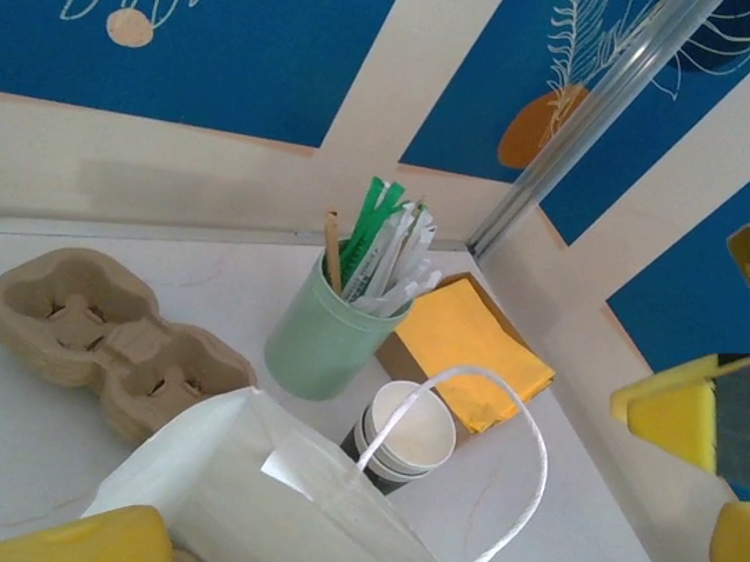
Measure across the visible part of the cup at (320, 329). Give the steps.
Real size ≈ 9.6 cm
Edge pixels: (288, 309), (367, 359)
Size in the image = sqrt((367 - 288)^2 + (359 - 309)^2) = 93 px
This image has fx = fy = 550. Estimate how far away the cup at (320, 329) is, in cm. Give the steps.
Depth = focal length * real size / size in the image = 550 * 9.6 / 93 = 56.8 cm
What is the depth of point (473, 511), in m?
0.637
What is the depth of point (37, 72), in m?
0.462
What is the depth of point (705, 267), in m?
0.746
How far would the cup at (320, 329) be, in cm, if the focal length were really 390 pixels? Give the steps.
Depth = focal length * real size / size in the image = 390 * 9.6 / 93 = 40.3 cm
